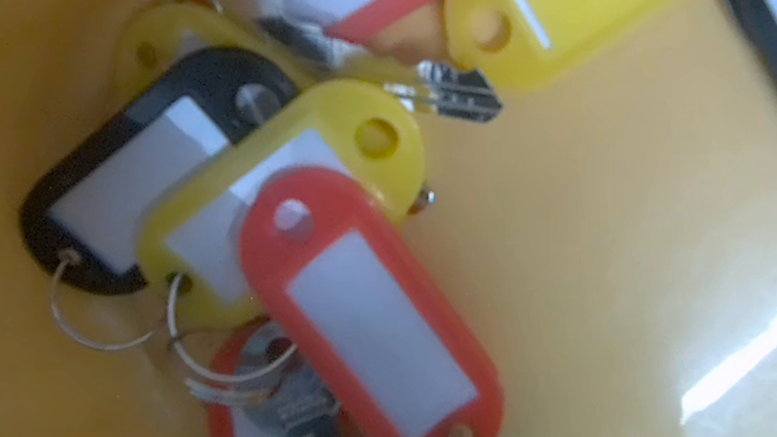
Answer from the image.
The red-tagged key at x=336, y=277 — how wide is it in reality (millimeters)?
~20 mm
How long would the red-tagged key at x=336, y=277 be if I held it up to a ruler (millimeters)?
~41 mm
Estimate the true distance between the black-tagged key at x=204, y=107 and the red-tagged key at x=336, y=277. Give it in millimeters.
~28 mm
